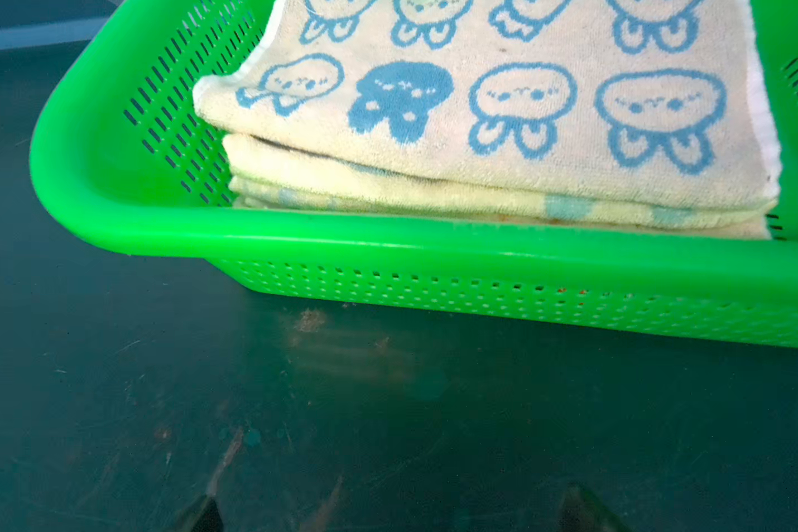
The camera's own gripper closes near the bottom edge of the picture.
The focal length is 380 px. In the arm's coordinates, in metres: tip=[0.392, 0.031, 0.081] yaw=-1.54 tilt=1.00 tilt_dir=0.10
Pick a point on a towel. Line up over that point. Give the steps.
Towel: pixel (577, 94)
Where the gripper would land: (386, 522)
Error right in the picture: about 0.099 m
Error up in the picture: about 0.164 m
Picture right, in the arm's axes = (cos(yaw), sin(yaw)) = (cos(-1.54), sin(-1.54)) = (0.031, -1.000)
Picture up, in the arm's axes = (-sin(yaw), cos(yaw)) = (1.000, 0.031)
Move = error right * picture right + error up * picture up = 0.099 * (0.031, -1.000) + 0.164 * (1.000, 0.031) = (0.167, -0.094) m
Target = tip + move = (0.392, 0.031) + (0.167, -0.094) = (0.559, -0.063) m
Length of the move = sqrt(0.167^2 + (-0.094)^2) = 0.192 m
Lined up already (within 0.02 m)? 0.192 >= 0.02, so no
